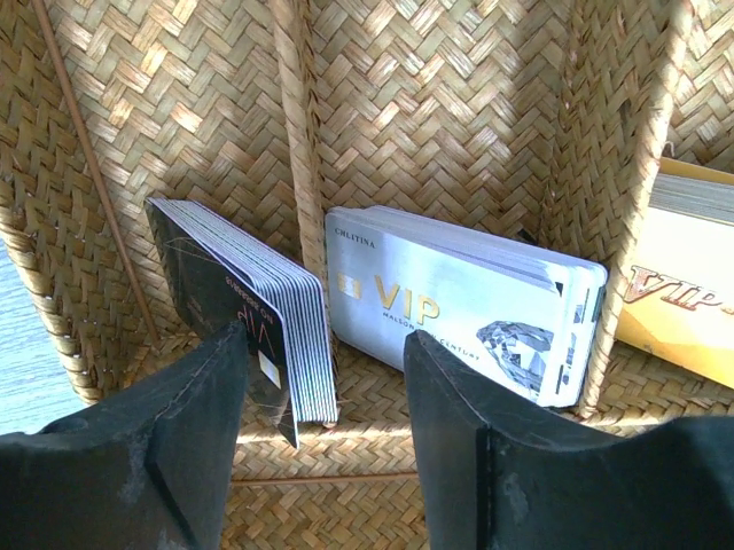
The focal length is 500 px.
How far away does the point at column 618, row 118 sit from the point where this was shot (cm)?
14.5
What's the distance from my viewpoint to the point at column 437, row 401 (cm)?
9.6
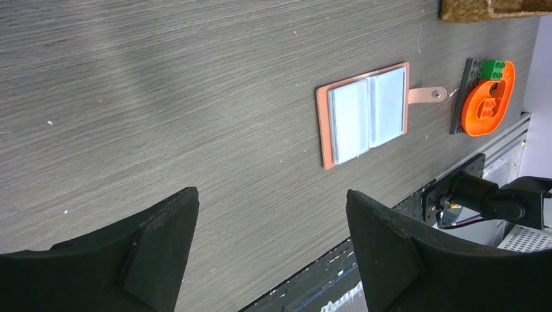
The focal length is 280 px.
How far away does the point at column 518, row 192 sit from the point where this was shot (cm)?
44.9
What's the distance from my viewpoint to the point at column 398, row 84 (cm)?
37.2
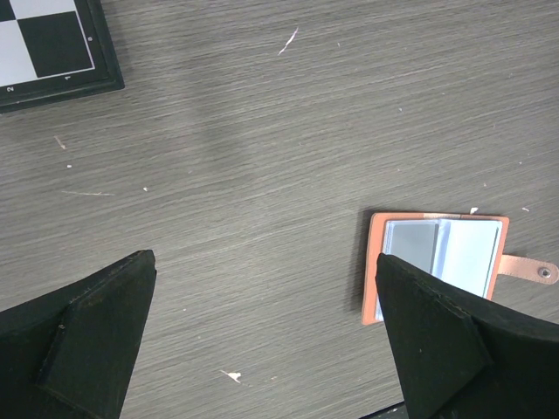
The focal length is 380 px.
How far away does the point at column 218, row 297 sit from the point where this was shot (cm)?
32.6
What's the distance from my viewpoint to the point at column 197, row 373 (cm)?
33.7
